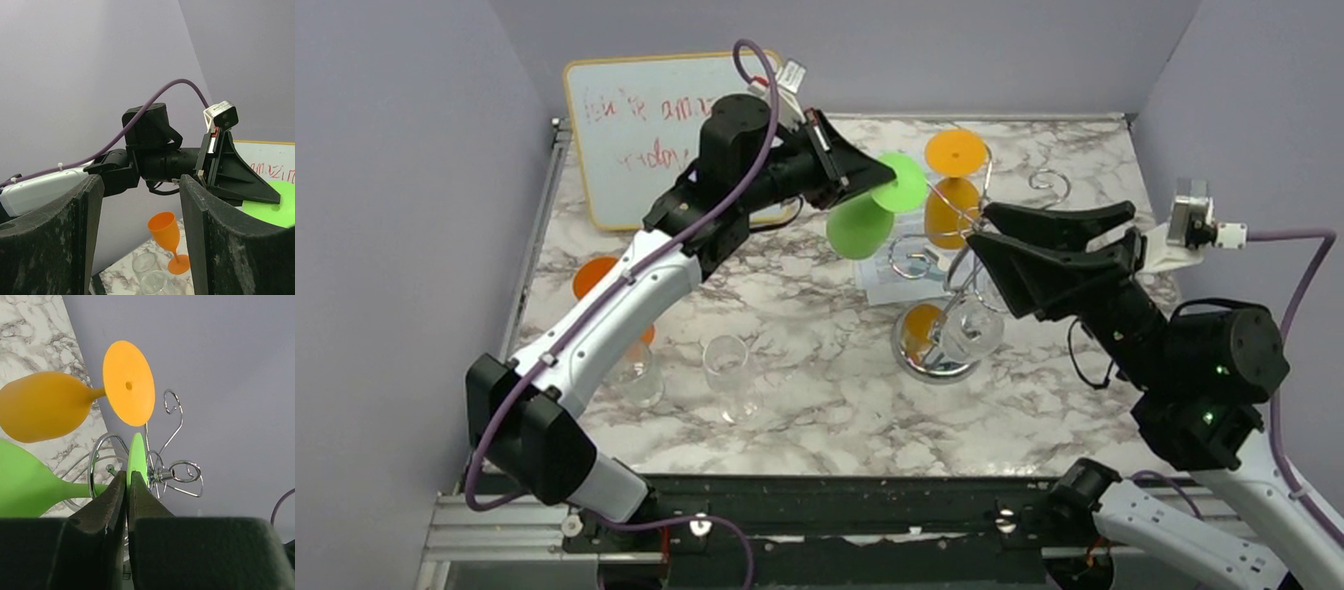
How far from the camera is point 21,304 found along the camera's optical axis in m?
0.535

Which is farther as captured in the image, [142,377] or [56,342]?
[56,342]

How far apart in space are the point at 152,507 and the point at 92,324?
0.739 metres

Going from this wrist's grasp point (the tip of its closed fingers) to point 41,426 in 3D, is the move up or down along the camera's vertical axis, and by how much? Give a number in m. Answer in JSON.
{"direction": "up", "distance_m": 0.038}

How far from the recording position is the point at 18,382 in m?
0.263

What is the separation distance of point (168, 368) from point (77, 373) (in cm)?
25.7

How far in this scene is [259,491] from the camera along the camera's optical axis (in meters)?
0.707

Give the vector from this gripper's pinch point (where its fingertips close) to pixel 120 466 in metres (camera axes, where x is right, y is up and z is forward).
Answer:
(-0.081, -0.058, 0.654)

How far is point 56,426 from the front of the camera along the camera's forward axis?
10.17 inches

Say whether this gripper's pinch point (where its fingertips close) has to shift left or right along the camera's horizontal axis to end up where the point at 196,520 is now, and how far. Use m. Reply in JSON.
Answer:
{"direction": "right", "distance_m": 0.018}

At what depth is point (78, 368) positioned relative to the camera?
68.4cm

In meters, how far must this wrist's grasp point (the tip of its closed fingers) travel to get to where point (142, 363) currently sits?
0.125

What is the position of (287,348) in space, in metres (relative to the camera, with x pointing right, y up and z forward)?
(0.319, 0.214, 0.556)

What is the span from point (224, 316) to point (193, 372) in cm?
14.8

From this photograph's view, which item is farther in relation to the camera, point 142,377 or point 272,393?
point 272,393

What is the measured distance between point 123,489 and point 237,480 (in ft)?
2.204

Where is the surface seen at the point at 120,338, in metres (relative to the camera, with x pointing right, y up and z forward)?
(-0.077, 0.298, 0.691)

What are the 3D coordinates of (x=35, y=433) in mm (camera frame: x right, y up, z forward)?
(-126, 11, 266)

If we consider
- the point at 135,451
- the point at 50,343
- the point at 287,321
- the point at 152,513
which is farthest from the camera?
the point at 50,343

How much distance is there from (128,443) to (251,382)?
1.349 ft

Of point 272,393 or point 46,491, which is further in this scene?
point 272,393

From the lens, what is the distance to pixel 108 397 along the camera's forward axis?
0.612 ft

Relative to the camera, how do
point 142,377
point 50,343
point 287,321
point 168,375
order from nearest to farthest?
1. point 142,377
2. point 287,321
3. point 50,343
4. point 168,375

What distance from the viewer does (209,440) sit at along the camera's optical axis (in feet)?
2.307

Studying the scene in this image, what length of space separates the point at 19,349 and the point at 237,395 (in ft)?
1.738

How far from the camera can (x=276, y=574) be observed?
2.9 cm

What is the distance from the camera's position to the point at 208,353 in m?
0.622
